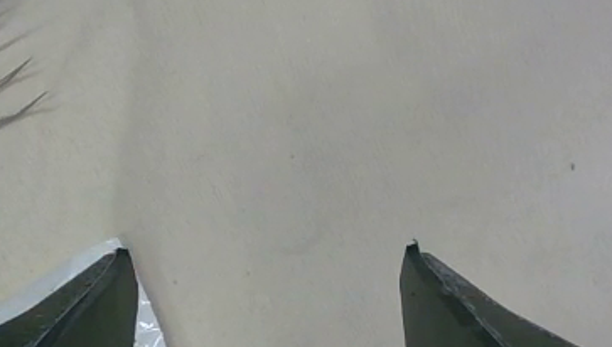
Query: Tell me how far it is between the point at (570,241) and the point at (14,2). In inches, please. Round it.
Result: 9 inches
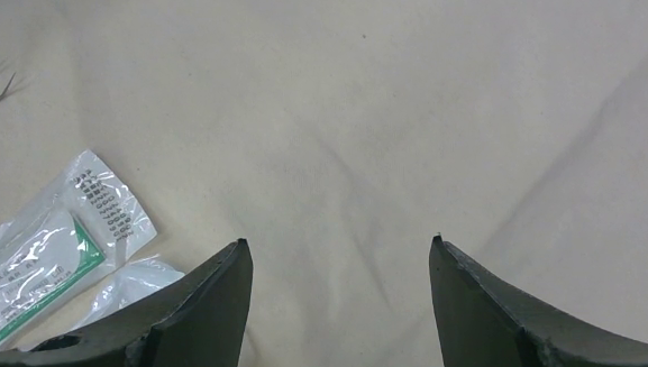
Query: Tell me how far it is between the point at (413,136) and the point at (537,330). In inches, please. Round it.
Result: 8 inches
